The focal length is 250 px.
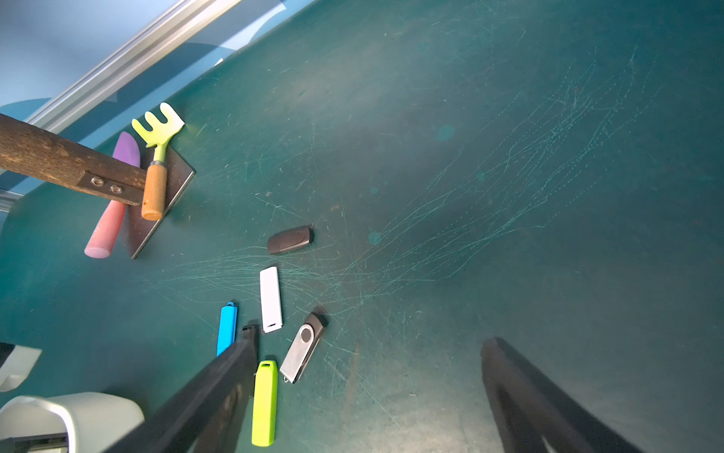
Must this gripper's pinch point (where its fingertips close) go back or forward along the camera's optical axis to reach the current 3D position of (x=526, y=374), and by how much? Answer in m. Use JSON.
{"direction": "back", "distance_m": 0.022}

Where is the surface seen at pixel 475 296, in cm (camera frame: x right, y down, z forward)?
(9.1, 5.9, 20.2)

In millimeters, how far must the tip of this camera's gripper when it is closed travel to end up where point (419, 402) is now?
134

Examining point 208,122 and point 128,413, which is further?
point 208,122

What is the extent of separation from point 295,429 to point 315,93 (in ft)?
1.150

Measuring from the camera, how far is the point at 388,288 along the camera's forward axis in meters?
0.228

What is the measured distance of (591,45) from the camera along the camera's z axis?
23.3 centimetres

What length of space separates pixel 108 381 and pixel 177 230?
181 millimetres

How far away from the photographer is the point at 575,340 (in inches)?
6.77

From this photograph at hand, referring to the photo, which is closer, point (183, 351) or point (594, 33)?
point (594, 33)

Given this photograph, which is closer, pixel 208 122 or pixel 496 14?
pixel 496 14

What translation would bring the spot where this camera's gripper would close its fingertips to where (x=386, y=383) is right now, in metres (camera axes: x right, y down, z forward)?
(0.020, 0.074, 0.109)

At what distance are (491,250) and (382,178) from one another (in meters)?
0.120

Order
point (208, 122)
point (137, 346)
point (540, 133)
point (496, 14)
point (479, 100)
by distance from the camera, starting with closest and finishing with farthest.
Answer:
point (540, 133) → point (479, 100) → point (496, 14) → point (137, 346) → point (208, 122)

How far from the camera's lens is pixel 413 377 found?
7.82 inches

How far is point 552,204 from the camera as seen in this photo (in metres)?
0.203

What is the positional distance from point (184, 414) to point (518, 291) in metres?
0.209

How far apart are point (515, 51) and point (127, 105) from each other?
658mm

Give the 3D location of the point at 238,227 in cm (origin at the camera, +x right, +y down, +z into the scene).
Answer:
(-15.2, 1.2, 31.5)

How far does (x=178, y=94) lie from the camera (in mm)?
478

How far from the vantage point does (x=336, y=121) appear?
0.314 metres

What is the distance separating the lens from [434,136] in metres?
0.260

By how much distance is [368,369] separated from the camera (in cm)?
21.2

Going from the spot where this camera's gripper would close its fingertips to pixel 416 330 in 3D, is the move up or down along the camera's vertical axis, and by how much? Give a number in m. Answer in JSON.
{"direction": "down", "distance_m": 0.036}

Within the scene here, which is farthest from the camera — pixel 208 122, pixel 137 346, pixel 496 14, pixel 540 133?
pixel 208 122

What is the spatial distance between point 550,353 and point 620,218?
0.345ft

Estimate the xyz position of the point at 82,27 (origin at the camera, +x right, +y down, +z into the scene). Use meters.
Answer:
(-0.435, -0.274, 0.394)
